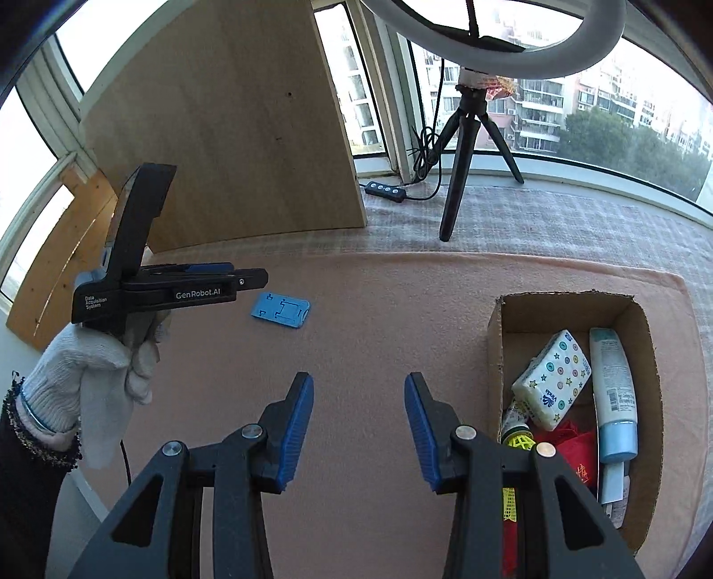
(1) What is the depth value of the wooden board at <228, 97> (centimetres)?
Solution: 24.2 centimetres
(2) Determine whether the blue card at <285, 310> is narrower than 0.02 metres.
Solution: Nope
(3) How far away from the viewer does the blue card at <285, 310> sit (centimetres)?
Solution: 32.9 centimetres
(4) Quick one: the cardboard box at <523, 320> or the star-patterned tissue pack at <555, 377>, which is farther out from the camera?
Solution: The cardboard box
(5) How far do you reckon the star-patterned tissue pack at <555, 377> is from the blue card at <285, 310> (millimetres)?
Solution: 297 millimetres
